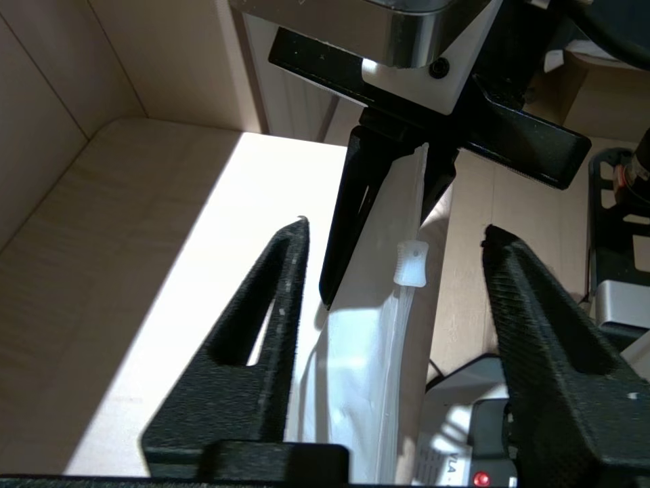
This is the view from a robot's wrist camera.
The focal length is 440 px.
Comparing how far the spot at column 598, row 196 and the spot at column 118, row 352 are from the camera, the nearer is the spot at column 118, row 352.
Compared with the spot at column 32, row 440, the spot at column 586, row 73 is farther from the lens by 91.8 cm.
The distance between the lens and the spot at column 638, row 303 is 44.5 cm.
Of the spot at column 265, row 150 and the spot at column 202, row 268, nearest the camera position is the spot at column 202, row 268.
